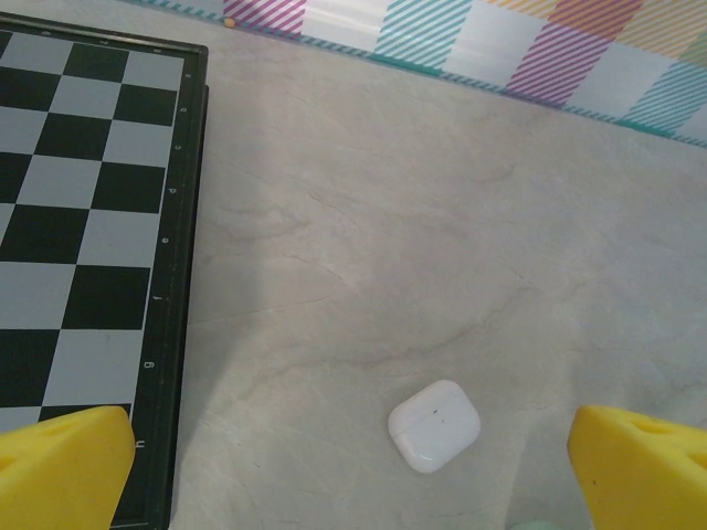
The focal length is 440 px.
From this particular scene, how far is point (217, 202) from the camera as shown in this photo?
1.119 ft

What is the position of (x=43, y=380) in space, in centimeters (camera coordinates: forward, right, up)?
(21.3, -15.0, -5.6)

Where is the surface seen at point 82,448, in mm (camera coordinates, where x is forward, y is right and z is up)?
(79, -49, -34)

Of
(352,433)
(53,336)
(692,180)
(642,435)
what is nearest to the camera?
(642,435)

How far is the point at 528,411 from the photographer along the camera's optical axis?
1.035ft

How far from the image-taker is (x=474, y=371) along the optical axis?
1.054ft

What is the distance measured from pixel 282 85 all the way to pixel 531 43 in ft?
0.979

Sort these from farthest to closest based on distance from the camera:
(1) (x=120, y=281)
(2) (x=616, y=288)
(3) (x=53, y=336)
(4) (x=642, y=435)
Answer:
(2) (x=616, y=288)
(1) (x=120, y=281)
(3) (x=53, y=336)
(4) (x=642, y=435)

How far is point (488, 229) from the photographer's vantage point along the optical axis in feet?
1.312

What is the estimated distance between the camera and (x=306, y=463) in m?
0.261

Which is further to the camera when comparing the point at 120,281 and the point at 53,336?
the point at 120,281

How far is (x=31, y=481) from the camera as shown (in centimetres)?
6.7

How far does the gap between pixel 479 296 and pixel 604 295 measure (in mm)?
132

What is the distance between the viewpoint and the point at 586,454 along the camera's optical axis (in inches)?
3.54

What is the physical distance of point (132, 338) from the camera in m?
0.233

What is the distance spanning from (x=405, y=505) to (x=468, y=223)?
9.49 inches

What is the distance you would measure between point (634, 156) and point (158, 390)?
577mm

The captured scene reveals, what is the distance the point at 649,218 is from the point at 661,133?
215 millimetres

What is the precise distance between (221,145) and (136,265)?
0.517ft

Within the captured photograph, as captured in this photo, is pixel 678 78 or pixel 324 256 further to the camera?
pixel 678 78

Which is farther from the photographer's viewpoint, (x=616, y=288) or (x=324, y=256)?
(x=616, y=288)

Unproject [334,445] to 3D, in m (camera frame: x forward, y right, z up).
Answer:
(0.270, -0.008, -0.112)

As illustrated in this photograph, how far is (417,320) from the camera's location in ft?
1.087
